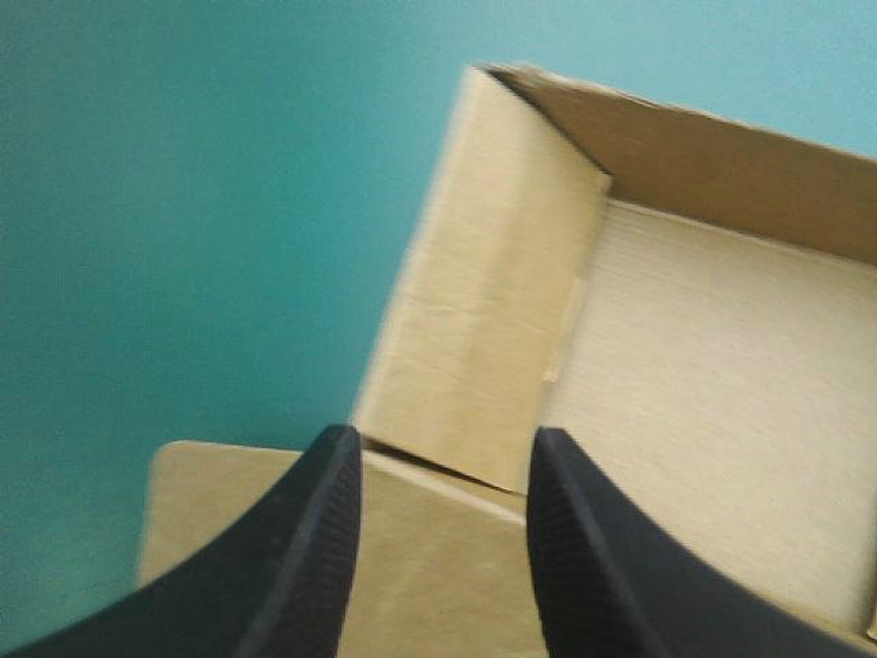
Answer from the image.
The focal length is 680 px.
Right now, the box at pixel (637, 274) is 27.0 centimeters from the gripper tips.
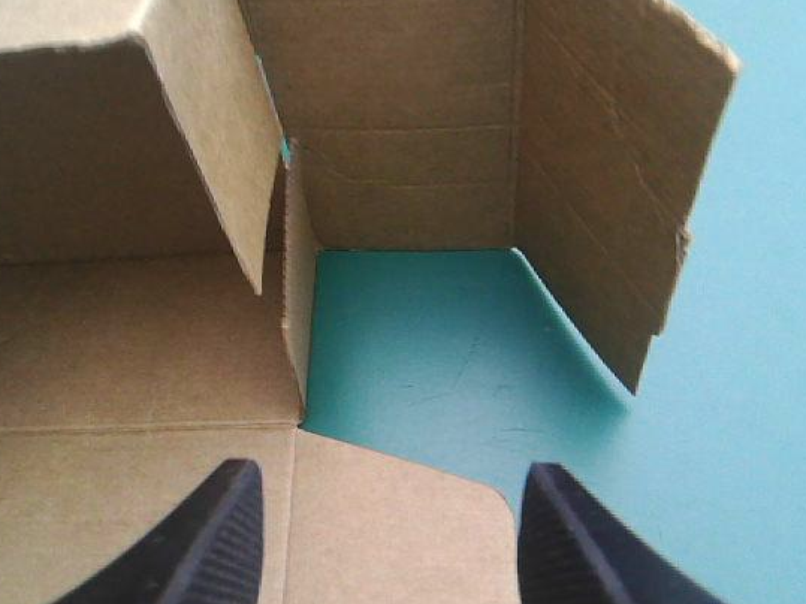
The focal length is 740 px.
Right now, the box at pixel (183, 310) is 27.3 centimeters from the gripper tips.
